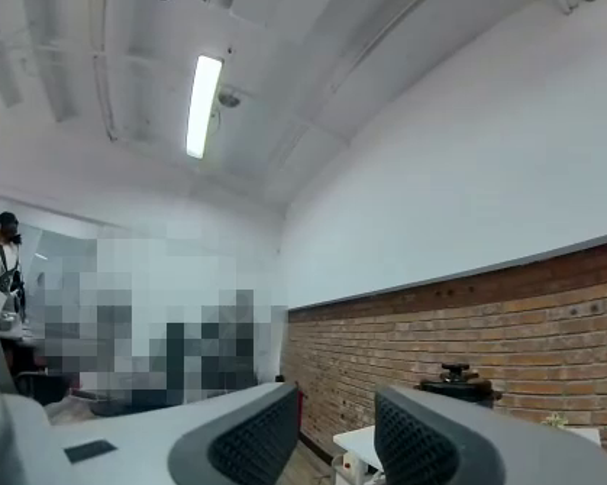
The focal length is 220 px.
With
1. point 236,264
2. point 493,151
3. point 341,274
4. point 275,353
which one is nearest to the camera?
point 493,151

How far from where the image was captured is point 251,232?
135.03 inches

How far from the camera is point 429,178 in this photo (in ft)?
3.79

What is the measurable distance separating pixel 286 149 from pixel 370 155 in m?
1.15

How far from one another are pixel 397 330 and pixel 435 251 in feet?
1.84

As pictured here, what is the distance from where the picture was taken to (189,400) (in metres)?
1.84

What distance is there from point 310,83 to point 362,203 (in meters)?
1.22

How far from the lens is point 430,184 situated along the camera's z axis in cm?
112.7

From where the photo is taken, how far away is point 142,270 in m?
2.58

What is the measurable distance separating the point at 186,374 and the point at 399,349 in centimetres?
212.3

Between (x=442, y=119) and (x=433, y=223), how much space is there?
2.413ft

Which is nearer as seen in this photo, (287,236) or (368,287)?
(368,287)

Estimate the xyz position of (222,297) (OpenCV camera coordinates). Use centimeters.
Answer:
(-111.3, 71.7, 287.7)

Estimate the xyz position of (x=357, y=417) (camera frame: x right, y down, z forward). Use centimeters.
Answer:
(34.6, 122.2, 120.4)

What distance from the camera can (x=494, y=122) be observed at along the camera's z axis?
2.696 ft

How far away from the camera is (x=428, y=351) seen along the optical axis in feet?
3.12

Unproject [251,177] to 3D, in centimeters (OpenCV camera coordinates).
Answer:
(-75.2, -93.9, 317.8)

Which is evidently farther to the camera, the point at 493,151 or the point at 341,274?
the point at 341,274

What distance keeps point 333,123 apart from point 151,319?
3053mm

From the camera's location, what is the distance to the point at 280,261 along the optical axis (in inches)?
130.79

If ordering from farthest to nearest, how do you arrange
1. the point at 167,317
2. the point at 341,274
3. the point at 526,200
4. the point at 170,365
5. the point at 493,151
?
1. the point at 167,317
2. the point at 170,365
3. the point at 341,274
4. the point at 493,151
5. the point at 526,200

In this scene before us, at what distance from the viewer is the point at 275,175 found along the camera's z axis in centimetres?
308.5

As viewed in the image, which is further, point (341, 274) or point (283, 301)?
point (283, 301)
